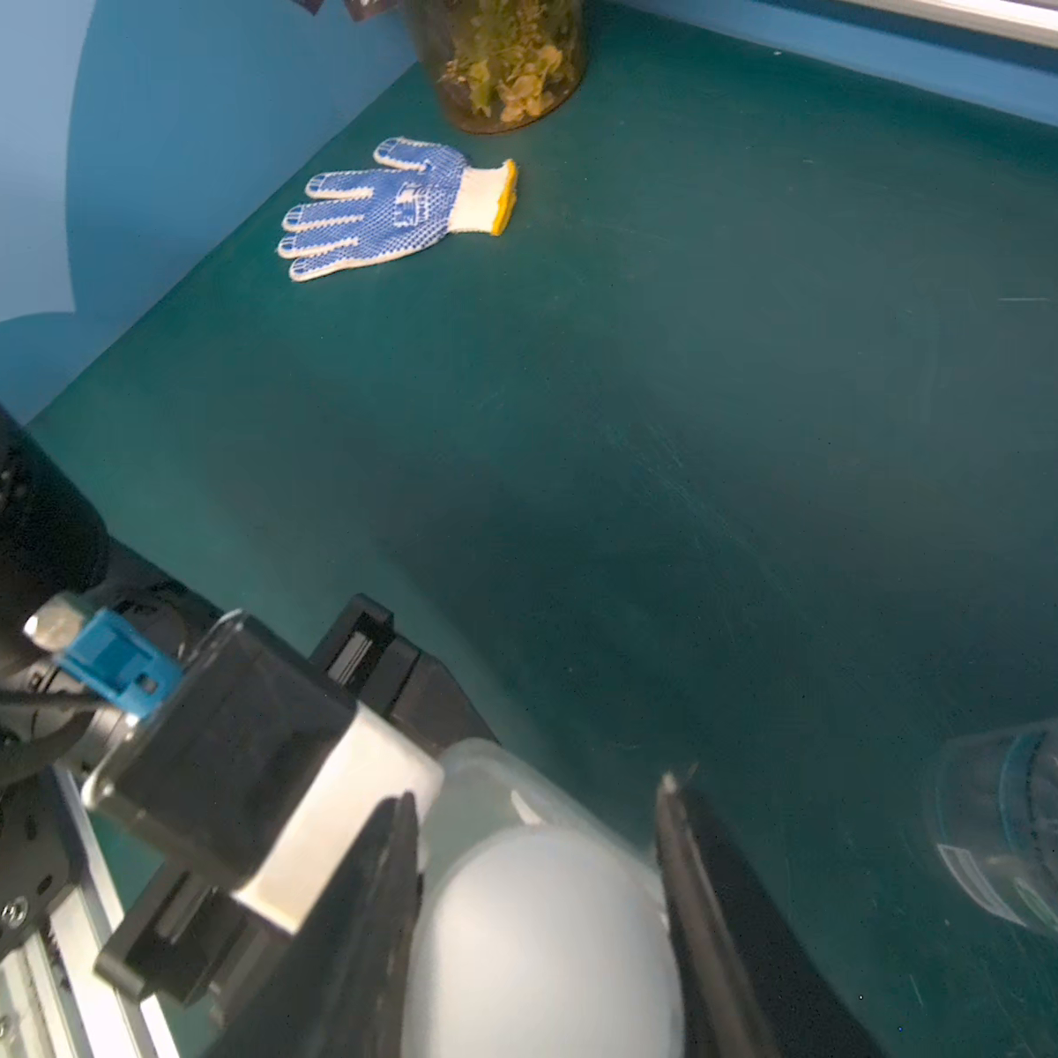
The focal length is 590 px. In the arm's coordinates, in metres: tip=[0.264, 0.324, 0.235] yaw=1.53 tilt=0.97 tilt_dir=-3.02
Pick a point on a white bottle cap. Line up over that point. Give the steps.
White bottle cap: at (542, 935)
Going straight down, the gripper lands at: (630, 837)
Gap right in the image ≈ 0.006 m (as if seen from straight overhead; perspective puts the point's pixel left of the landing spot)
Gap up in the image ≈ -0.011 m
Image right, in the arm's axes = (cos(yaw), sin(yaw)) = (cos(1.53), sin(1.53)) = (0.041, 0.999)
Image up, in the arm's axes = (-sin(yaw), cos(yaw)) = (-0.999, 0.041)
Move = gap right × image right + gap up × image up = 0.006 × (0.041, 0.999) + (-0.011) × (-0.999, 0.041) = (0.011, 0.006) m
New position = tip + move = (0.264, 0.324) + (0.011, 0.006) = (0.275, 0.330) m
Distance to move = √(0.011² + 0.006²) = 0.013 m
Already lined up (within 0.02 m)? 0.013 < 0.02, so yes
